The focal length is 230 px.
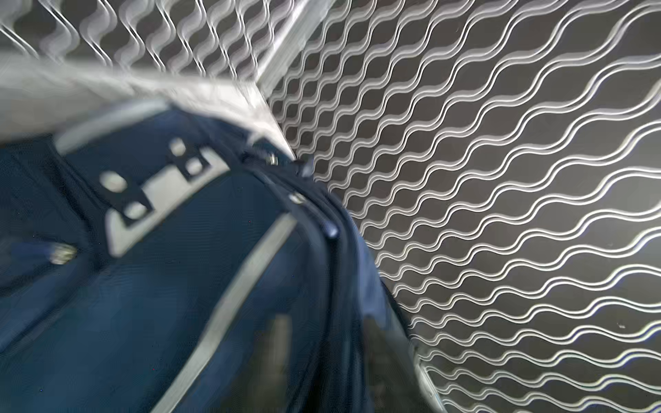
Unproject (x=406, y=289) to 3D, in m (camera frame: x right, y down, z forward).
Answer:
(0.192, 0.205, 0.565)

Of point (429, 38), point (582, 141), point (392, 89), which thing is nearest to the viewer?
point (582, 141)

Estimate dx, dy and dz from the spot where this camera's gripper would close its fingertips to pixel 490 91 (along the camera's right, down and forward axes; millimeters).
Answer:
(262, -216, 278)

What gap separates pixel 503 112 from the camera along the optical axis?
369mm

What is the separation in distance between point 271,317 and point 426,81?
0.444 metres

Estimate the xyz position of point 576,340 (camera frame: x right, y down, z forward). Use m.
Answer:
(0.414, 0.219, 0.384)

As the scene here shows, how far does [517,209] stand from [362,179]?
29.8 cm

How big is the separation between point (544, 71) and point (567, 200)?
0.599 feet

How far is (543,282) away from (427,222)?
0.202m

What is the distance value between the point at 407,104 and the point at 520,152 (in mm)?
205

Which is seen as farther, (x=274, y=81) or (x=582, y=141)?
(x=274, y=81)

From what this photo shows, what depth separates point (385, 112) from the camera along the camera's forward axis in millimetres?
490

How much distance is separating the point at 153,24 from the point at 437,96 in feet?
1.595

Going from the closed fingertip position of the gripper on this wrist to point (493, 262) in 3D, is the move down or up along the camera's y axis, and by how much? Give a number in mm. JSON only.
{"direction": "down", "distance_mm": 59}

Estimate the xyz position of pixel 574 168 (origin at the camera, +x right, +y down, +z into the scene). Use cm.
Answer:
(35.9, -4.3, 33.5)

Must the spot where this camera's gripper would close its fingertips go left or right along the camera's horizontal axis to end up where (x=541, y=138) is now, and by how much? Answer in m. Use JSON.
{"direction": "right", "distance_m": 0.323}

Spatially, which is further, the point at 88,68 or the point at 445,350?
the point at 445,350

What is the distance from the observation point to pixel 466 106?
15.66 inches

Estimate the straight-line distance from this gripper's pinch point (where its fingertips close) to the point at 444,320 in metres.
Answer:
0.541

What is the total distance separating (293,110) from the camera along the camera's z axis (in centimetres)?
63.1

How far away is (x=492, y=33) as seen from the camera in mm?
356

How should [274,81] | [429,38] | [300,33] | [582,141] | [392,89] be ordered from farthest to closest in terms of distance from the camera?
[274,81] > [300,33] > [392,89] > [429,38] > [582,141]

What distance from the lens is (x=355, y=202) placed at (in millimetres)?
590

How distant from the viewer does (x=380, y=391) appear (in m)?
0.062

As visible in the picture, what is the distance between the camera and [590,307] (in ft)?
1.186

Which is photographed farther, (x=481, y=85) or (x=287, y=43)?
(x=287, y=43)

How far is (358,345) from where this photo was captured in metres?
0.148
